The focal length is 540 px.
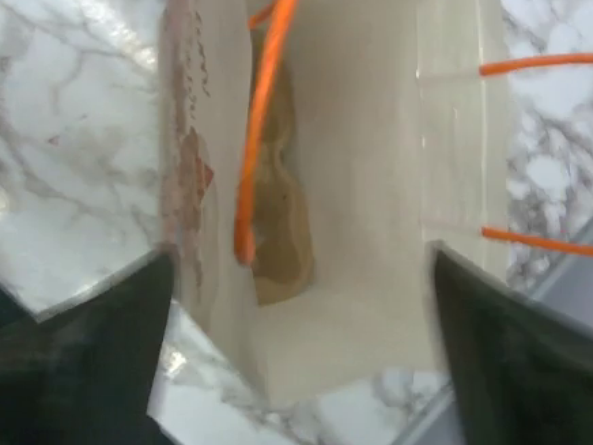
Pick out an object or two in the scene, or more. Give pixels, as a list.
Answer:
- orange handles (268,89)

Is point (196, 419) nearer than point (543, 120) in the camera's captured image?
Yes

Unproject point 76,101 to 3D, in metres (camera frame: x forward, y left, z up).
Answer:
(0.439, 0.179, 0.099)

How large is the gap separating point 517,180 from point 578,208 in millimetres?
83

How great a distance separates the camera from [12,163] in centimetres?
43.3

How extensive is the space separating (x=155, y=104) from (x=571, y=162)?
42.4 cm

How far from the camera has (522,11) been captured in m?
0.52

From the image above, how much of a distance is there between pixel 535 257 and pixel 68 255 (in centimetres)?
44.7

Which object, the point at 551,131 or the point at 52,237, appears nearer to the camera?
the point at 52,237

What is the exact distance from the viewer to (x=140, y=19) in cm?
44.3

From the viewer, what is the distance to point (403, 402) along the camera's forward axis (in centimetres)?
52.8

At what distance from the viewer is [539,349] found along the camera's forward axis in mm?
79

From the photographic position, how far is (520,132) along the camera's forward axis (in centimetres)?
53.1

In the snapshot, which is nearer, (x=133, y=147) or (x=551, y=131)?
(x=133, y=147)

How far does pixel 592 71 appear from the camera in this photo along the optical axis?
0.54 m

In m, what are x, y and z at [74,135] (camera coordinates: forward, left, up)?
(0.441, 0.181, 0.071)

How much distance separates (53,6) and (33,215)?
169 millimetres

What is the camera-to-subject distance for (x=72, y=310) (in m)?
0.10
